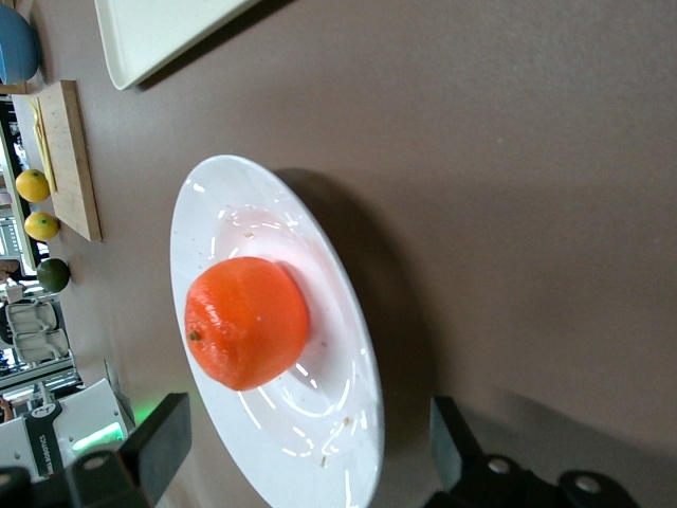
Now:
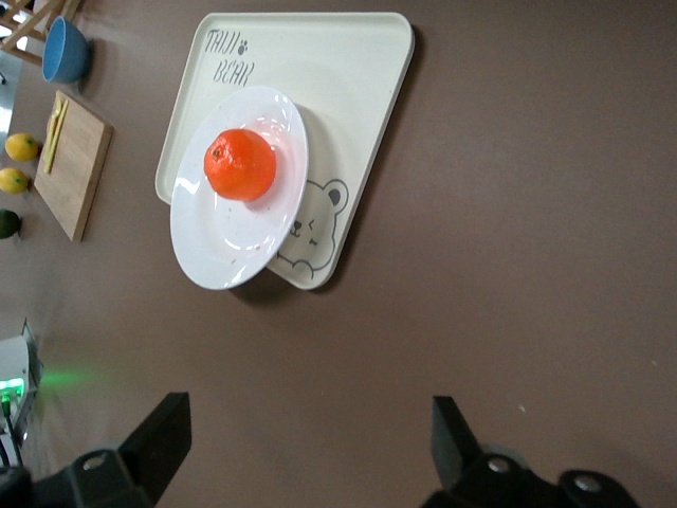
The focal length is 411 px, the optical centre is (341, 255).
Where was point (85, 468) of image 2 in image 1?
on the gripper
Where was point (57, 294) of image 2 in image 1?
[110, 315]
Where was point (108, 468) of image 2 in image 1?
on the gripper
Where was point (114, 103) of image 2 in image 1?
[63, 51]
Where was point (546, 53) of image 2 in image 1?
out of view
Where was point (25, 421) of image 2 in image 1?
hidden
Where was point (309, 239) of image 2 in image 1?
out of view
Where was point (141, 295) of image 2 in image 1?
[161, 246]
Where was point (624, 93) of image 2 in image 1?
out of view
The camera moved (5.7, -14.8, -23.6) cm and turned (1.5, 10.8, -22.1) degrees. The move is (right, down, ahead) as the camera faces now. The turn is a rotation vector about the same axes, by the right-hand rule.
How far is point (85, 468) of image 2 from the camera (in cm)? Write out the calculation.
In image 1: it moves with the camera, so can't triangulate
Estimated depth: about 10.2 cm
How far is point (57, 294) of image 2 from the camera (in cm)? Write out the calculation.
In image 1: (110, 315)
Lens distortion: small
Corrected for the turn = (110, 315) rotated by (-1.5, -10.8, 22.1) degrees = (-13, 214)
Disparity in y = 214 - 294 = -80 px
Pixels from centre = 214 - 255 = -41 px
Depth = (focal length * move down - pixels from centre * move ahead) / disparity = (411 * (-14.8) - (-41) * (-23.6)) / (-80) = (-6082.8 - 967.6) / (-80) = -7050.4 / (-80) = 88.1 cm
